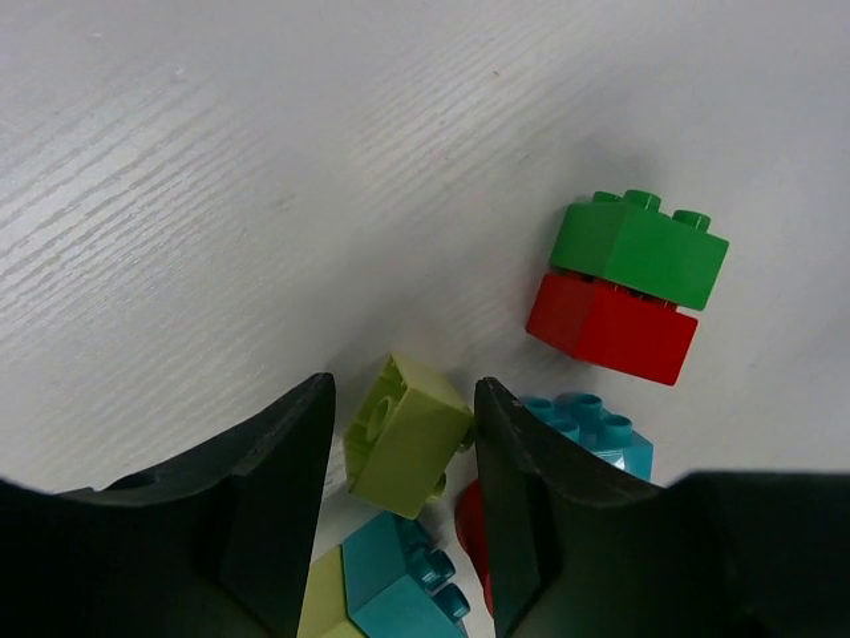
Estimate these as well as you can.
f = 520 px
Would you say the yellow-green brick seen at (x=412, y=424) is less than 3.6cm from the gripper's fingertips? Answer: yep
